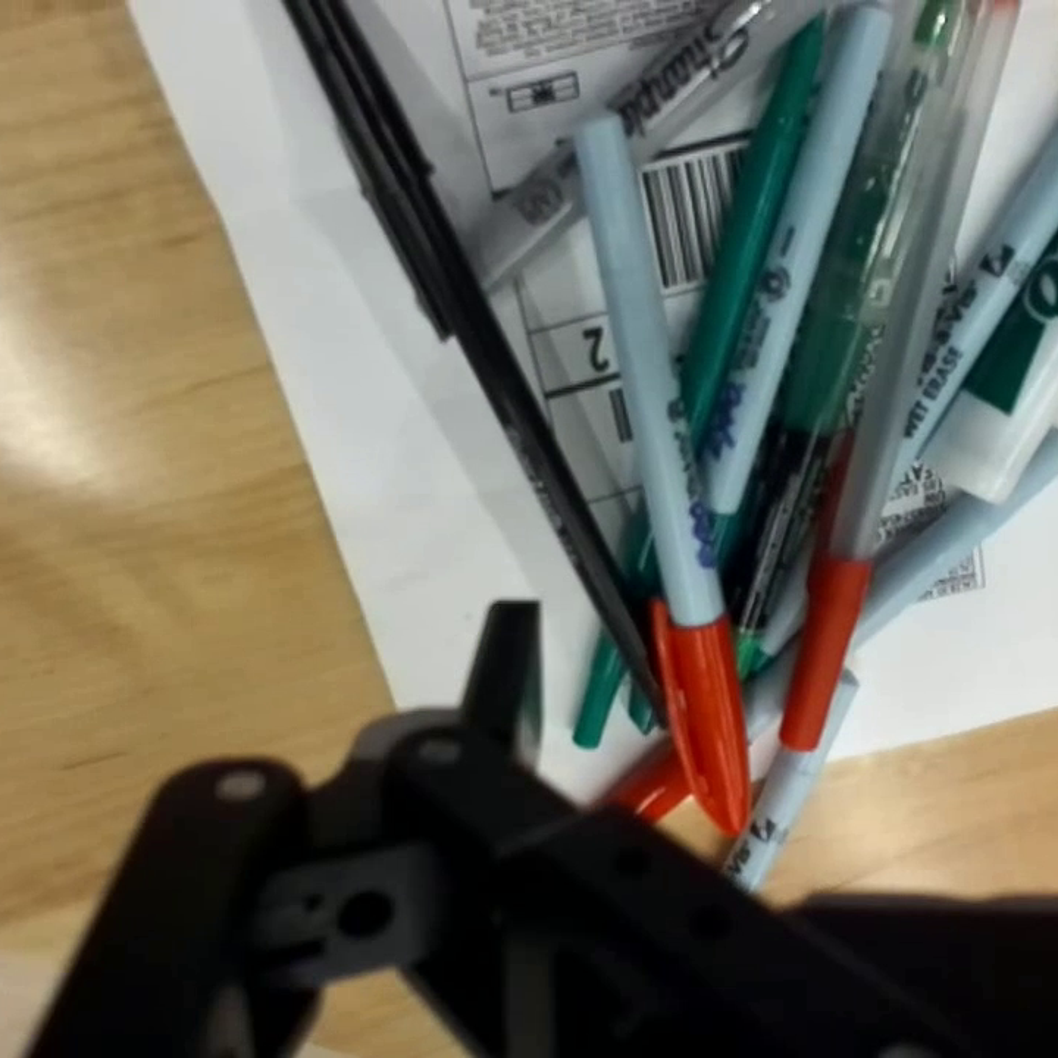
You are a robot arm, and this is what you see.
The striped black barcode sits 19 cm from the camera.
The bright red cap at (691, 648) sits 20 cm from the camera.
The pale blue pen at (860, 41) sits 18 cm from the camera.
